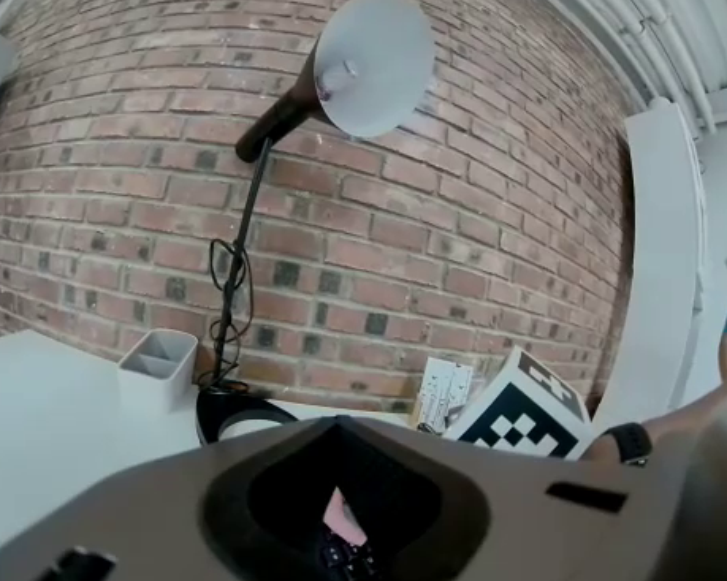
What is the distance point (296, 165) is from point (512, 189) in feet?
1.597

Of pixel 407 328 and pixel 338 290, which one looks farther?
pixel 407 328

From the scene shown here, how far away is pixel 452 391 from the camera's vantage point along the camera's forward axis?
42.5 cm

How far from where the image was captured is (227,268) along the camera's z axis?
36.9 centimetres

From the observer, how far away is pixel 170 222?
331 mm

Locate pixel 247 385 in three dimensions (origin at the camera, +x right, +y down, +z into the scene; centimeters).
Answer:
(-19.8, 16.6, 36.5)

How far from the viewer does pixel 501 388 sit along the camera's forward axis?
116 millimetres

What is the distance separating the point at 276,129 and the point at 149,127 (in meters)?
0.293

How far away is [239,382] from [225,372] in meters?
0.031

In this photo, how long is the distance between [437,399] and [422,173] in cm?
43.7

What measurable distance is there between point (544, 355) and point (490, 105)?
67.2cm

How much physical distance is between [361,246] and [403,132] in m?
0.248

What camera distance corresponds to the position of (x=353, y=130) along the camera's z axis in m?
0.231

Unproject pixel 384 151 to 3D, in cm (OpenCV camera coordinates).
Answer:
(4.3, -26.4, 42.2)

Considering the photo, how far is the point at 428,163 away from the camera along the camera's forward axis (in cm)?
44.8

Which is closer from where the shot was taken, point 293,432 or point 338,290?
point 293,432

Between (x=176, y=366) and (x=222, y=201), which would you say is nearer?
(x=176, y=366)

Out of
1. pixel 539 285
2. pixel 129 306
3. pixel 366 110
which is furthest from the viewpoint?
pixel 539 285

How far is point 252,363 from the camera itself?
391mm

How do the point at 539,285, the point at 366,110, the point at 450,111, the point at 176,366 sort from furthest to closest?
the point at 539,285, the point at 450,111, the point at 176,366, the point at 366,110

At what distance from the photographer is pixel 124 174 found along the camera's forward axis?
293 millimetres

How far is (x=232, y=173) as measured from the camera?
354 millimetres

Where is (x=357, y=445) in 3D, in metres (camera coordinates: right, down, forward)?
(-0.001, 0.062, 0.084)
